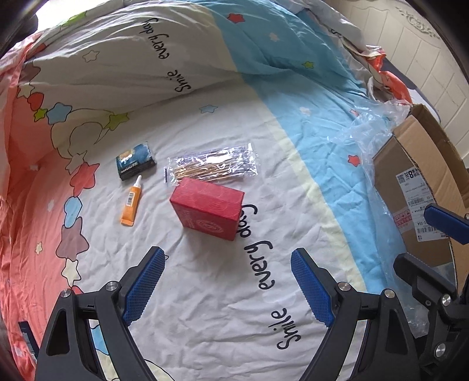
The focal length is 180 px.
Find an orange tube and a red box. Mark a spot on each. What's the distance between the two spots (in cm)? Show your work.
Orange tube: at (127, 219), depth ≈ 23.3 cm
Red box: at (209, 208), depth ≈ 16.9 cm
Offset in the image plane ≈ 12.9 cm
Depth offset = 23.3 - 16.9 = 6.4 cm
Total distance = √(offset in the image plane² + depth offset²) = √(12.9² + 6.4²) = 14.4 cm
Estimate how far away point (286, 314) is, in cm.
18.2
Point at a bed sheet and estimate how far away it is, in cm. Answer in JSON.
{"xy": [196, 76], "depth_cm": 29.9}
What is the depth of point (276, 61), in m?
0.319
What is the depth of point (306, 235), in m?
0.223
